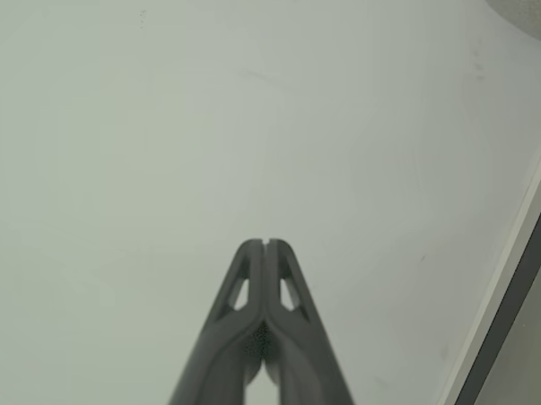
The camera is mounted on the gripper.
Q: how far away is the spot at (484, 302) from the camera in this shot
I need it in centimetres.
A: 69.3
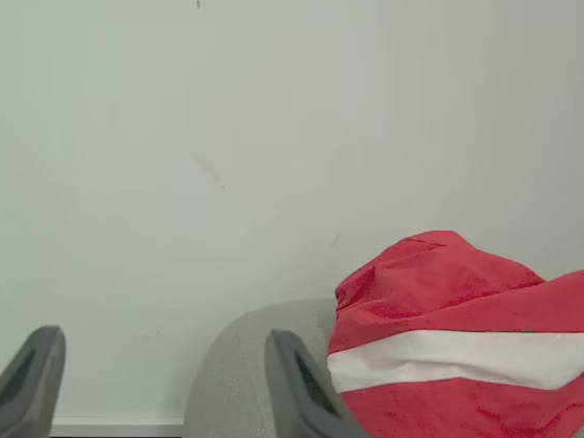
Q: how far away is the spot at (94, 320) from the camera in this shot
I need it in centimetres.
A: 60.4
